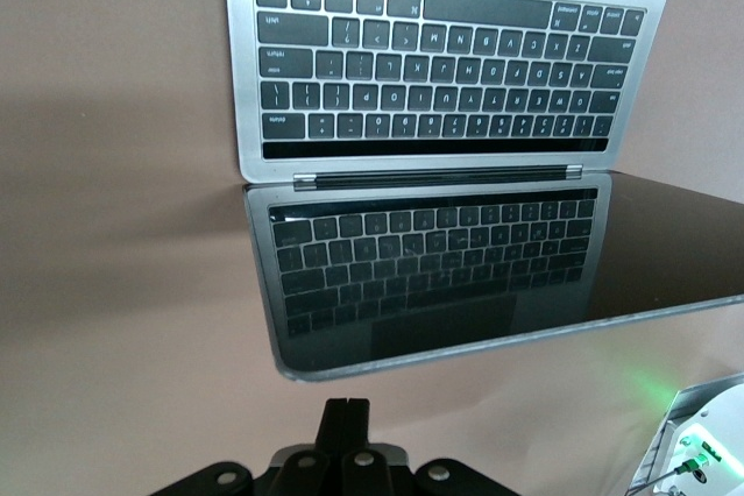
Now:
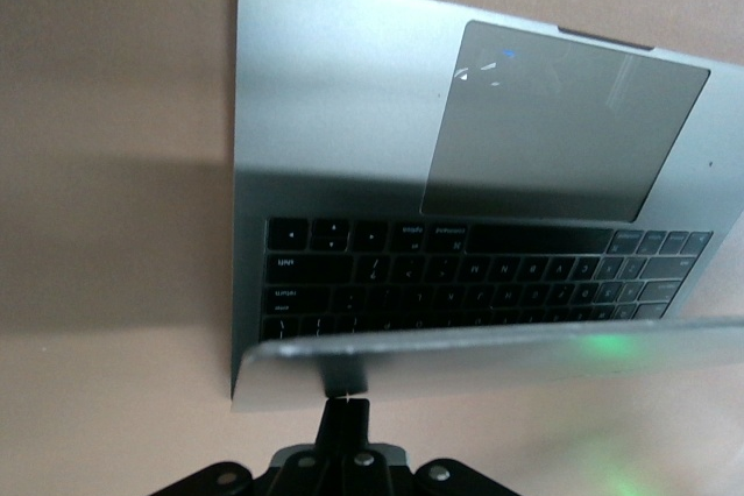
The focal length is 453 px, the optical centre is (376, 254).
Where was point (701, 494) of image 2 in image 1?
[706, 350]
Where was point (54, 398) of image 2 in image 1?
[92, 165]
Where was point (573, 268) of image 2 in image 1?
[523, 43]
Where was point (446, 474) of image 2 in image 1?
on the gripper
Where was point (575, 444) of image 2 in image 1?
hidden
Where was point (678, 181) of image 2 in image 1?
out of view
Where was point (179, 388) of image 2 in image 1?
[195, 161]
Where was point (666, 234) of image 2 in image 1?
[603, 10]
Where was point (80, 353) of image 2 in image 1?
[111, 115]
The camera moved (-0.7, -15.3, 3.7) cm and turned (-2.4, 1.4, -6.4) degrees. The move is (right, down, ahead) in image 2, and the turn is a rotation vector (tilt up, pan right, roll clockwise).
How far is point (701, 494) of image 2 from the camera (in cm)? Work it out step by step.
Match in image 1: (706, 350)
Lens distortion: small
With the camera's turn undone = (706, 350) rotated by (2.4, -1.4, 6.4) degrees = (675, 363)
Disparity in y = 363 - 494 = -131 px
Pixels from centre = 363 - 254 = 109 px
Depth = (focal length * move down - pixels from centre * move ahead) / disparity = (453 * (-15.3) - 109 * 3.7) / (-131) = (-6930.9 - 403.3) / (-131) = -7334.2 / (-131) = 56.0 cm
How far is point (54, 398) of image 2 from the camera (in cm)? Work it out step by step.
Match in image 1: (92, 165)
Lens distortion: small
With the camera's turn undone = (92, 165) rotated by (2.4, -1.4, 6.4) degrees = (86, 111)
Disparity in y = 111 - 398 = -287 px
Pixels from centre = 111 - 254 = -143 px
Depth = (focal length * move down - pixels from centre * move ahead) / disparity = (453 * (-15.3) - (-143) * 3.7) / (-287) = (-6930.9 - (-529.1)) / (-287) = -6401.8 / (-287) = 22.3 cm
